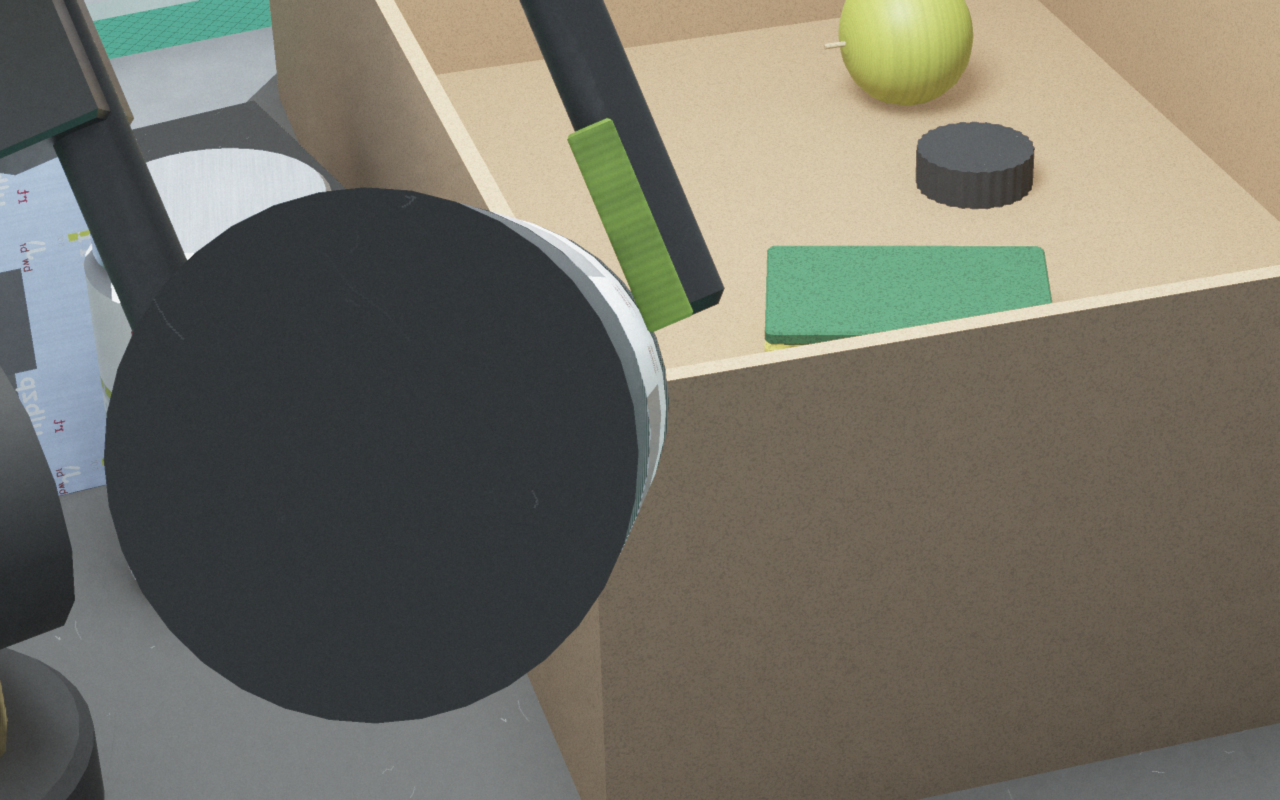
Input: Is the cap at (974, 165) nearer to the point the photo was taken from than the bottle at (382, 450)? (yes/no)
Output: no
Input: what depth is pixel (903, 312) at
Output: 1071 millimetres
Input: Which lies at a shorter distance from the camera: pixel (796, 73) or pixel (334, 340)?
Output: pixel (334, 340)
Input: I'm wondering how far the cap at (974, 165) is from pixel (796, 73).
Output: 161 millimetres
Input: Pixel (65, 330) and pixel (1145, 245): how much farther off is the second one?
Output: 177 millimetres
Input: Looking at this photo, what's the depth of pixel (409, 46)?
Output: 970 millimetres
